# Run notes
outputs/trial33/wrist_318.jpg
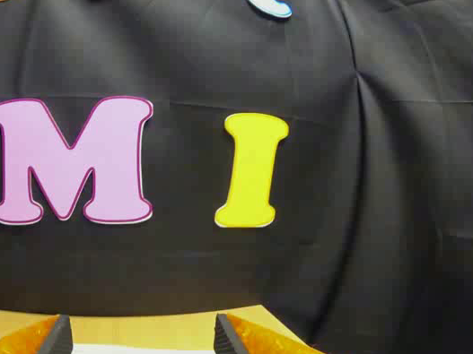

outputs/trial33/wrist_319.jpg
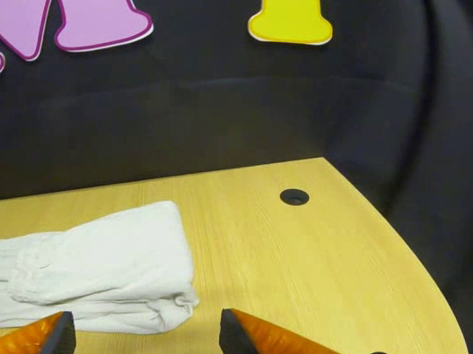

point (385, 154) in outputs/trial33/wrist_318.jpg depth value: 77.8cm
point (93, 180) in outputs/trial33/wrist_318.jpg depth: 54.3cm
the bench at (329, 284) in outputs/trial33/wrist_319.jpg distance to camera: 37.3cm
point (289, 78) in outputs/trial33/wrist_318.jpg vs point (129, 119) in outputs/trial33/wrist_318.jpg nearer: point (129, 119) in outputs/trial33/wrist_318.jpg
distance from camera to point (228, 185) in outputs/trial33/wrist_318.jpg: 67.8cm
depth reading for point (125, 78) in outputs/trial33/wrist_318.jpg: 53.8cm
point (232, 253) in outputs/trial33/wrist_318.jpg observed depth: 72.3cm
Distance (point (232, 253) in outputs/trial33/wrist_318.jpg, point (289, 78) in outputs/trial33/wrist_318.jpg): 53.1cm
